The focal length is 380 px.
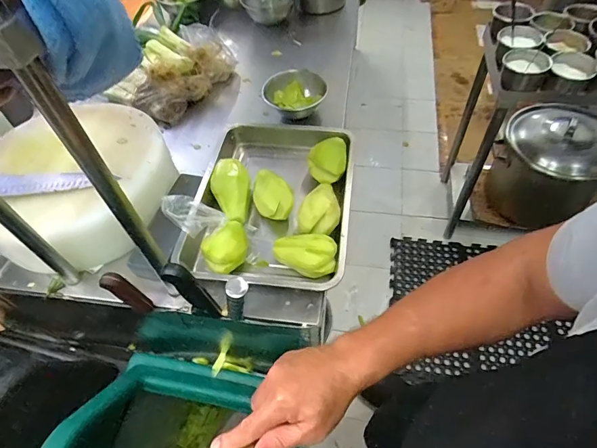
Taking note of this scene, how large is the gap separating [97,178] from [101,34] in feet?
0.515

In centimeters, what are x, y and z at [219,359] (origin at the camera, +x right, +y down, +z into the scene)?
(-15.7, 27.0, 76.7)

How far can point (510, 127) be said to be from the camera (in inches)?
58.40

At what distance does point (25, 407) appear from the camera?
58.9 cm

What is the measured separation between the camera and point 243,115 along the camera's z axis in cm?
103.4

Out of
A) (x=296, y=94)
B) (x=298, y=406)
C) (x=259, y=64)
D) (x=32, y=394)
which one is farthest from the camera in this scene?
(x=259, y=64)

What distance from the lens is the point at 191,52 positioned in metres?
1.003

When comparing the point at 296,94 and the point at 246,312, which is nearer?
the point at 246,312

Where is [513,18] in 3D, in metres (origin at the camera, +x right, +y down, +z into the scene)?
(0.641, -0.613, 1.148)

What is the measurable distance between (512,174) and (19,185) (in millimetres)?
1508

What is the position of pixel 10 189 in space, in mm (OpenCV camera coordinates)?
(-503, -61, 672)

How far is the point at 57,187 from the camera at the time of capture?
69.1cm

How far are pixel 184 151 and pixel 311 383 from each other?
683 millimetres

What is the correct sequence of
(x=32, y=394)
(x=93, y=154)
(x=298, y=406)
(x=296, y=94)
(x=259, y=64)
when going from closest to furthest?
(x=298, y=406) → (x=93, y=154) → (x=32, y=394) → (x=296, y=94) → (x=259, y=64)

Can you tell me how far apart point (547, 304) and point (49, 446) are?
0.634 m

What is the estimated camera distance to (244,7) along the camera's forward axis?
3.883 feet

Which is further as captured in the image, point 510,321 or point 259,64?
point 259,64

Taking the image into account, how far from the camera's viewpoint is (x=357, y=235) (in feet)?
5.378

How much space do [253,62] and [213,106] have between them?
45.6cm

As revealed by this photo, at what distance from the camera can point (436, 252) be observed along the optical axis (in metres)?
1.647

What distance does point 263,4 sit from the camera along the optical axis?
1139mm

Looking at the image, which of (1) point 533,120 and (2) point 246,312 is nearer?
(2) point 246,312

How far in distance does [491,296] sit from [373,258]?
1238mm
